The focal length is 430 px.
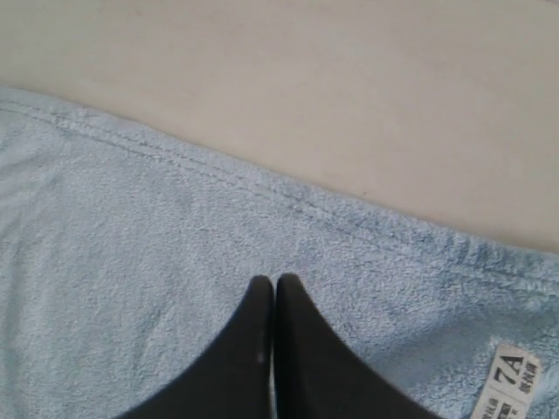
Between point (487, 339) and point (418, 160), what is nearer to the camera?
point (487, 339)

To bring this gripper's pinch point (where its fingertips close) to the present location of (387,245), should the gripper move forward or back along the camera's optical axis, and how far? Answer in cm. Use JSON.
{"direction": "forward", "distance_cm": 12.5}

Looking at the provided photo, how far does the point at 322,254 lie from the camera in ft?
0.822

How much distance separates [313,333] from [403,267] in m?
0.167

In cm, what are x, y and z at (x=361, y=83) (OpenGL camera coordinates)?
(5.6, 7.2, -29.2)

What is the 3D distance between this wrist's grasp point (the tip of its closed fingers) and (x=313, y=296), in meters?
0.129

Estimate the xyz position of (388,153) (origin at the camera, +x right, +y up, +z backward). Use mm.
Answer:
(69, 23, -268)

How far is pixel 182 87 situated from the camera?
1.029 ft

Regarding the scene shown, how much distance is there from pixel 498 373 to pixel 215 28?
0.942 ft

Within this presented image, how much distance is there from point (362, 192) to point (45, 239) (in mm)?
212

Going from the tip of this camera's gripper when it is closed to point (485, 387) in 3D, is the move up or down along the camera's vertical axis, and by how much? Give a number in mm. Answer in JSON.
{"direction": "down", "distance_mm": 65}

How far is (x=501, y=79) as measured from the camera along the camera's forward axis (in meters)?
0.277

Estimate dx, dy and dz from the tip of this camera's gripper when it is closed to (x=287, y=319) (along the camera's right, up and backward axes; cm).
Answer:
(0.3, 0.5, 2.9)

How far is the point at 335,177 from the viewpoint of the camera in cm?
26.7

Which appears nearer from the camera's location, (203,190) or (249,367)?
(249,367)

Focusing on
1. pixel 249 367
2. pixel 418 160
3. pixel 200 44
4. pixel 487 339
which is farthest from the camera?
pixel 200 44

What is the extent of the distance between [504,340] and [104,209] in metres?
0.249

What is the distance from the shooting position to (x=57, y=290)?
0.907 ft

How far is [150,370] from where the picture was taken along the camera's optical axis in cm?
24.6

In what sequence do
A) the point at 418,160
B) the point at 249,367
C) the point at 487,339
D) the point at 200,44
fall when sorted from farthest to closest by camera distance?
the point at 200,44 > the point at 418,160 > the point at 487,339 > the point at 249,367

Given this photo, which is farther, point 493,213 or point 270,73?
point 270,73

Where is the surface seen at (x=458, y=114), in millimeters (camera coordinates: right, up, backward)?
(114, 47, -272)

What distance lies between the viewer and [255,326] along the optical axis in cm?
8.8

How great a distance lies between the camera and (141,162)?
0.297 m

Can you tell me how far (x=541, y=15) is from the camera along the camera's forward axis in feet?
0.949

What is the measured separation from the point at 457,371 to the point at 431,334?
0.066 feet

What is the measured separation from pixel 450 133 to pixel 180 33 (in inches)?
8.28
